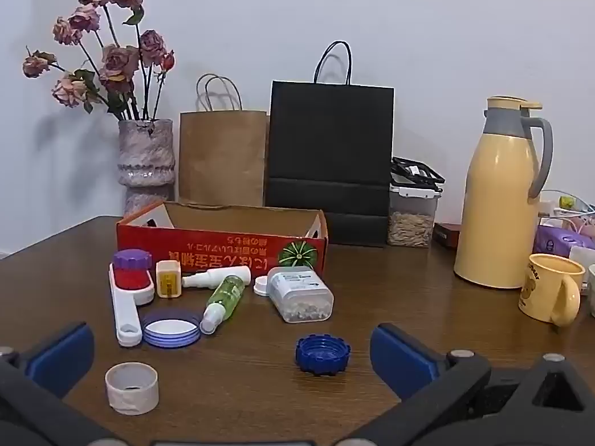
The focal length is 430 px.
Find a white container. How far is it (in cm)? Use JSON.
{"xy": [297, 291], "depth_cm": 48.4}
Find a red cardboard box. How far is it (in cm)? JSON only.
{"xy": [205, 237], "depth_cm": 62.7}
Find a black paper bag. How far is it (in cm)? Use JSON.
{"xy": [329, 137], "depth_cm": 81.3}
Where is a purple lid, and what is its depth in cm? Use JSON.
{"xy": [126, 258], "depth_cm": 56.6}
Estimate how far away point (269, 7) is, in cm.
87.4
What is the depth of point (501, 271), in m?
0.578
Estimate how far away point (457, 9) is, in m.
0.781
